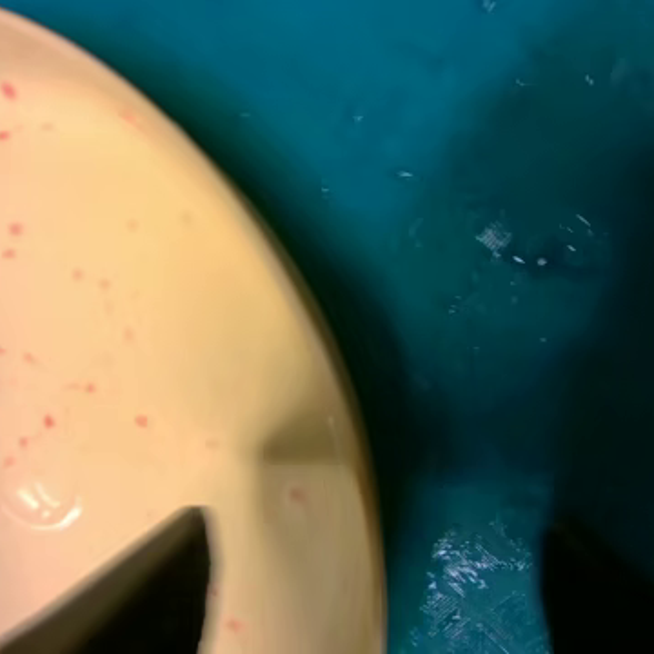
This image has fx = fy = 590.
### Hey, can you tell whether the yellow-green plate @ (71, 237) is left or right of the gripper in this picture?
left

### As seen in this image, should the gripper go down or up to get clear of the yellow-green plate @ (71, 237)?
down

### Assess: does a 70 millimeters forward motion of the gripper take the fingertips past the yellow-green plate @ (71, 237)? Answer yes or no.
Yes

